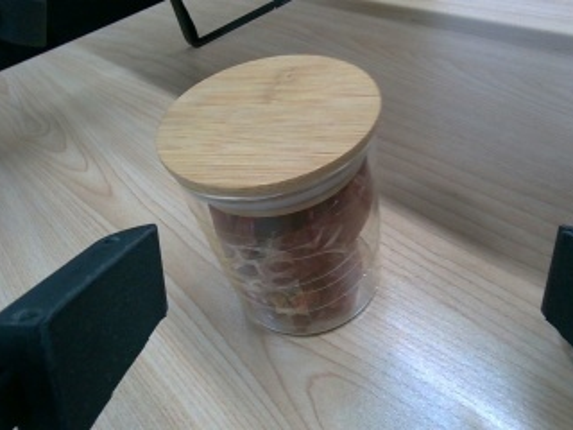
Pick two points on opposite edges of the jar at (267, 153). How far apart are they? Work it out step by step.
Real size ≈ 8.8 cm
Edges: (266, 326), (269, 57)
Size in the image = √((269 - 266)² + (326 - 57)²) = 269 px
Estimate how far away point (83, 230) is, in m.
0.193
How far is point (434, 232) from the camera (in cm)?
16.1
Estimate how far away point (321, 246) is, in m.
0.102
